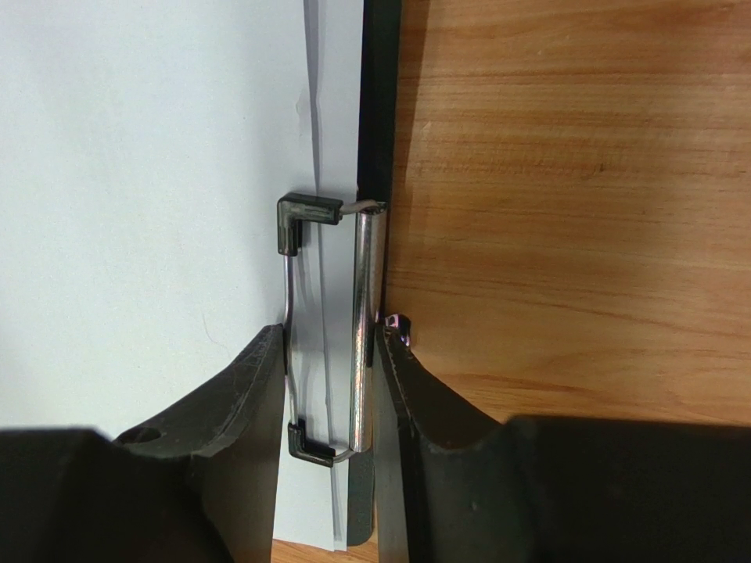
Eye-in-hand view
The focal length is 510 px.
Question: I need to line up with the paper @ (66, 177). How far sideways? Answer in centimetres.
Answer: 9.3 to the left

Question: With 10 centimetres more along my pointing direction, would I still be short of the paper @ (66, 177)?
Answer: no

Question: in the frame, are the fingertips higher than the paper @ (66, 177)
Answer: no

